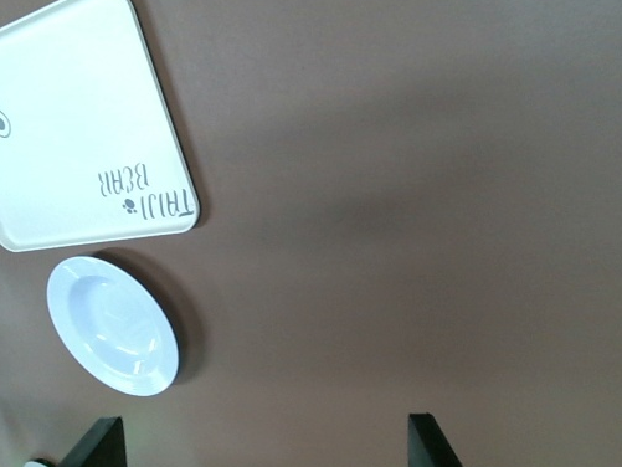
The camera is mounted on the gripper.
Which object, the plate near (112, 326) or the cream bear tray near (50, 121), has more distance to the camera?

The plate

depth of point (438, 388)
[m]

About 0.511 m

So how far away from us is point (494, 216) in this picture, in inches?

About 16.5 in

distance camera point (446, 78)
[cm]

About 39.3 cm

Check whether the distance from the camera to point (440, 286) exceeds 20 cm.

Yes

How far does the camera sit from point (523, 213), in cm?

About 41.0 cm

